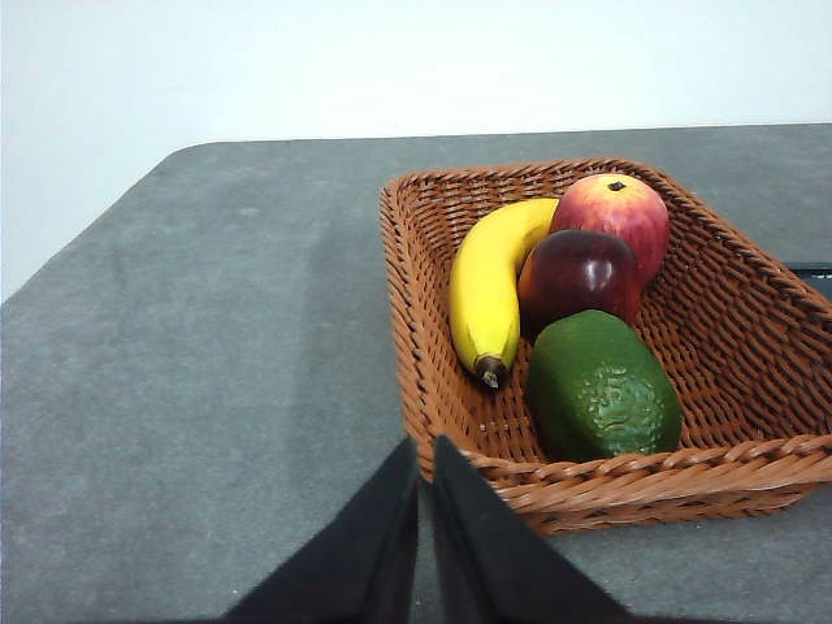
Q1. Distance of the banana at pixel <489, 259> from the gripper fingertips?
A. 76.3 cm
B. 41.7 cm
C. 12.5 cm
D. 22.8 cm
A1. D. 22.8 cm

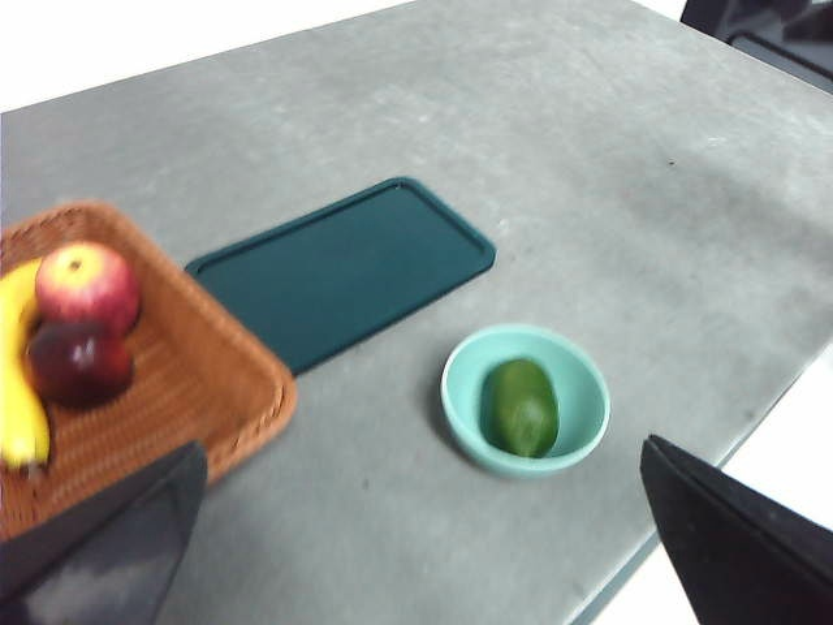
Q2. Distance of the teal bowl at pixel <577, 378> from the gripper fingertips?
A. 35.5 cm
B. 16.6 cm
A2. A. 35.5 cm

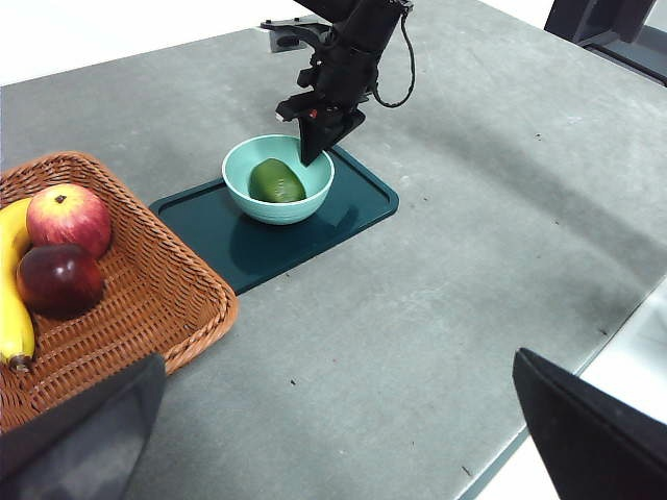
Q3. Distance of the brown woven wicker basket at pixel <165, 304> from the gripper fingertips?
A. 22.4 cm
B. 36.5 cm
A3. B. 36.5 cm

